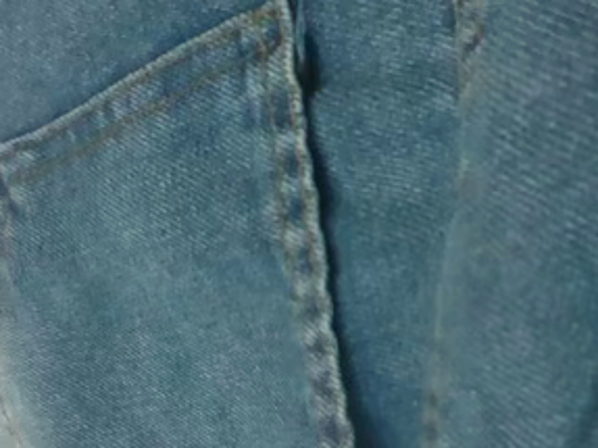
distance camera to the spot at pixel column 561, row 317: 0.154 metres.
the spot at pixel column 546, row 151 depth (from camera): 0.153 metres.
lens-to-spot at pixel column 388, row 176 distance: 0.186 metres.
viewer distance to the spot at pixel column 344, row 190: 0.187 metres.
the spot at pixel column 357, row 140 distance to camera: 0.188 metres.
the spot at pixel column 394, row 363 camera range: 0.188 metres.
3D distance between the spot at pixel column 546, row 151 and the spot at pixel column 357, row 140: 0.040 metres.
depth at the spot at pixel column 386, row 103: 0.184 metres.
